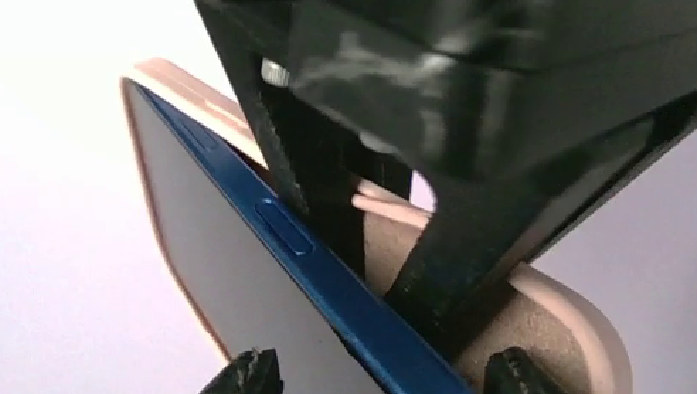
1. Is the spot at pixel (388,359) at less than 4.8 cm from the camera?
no
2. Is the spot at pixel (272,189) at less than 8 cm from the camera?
no
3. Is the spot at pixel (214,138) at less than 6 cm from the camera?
no
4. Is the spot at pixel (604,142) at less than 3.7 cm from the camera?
no
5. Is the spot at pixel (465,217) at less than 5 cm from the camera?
no
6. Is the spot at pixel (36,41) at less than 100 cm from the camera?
yes
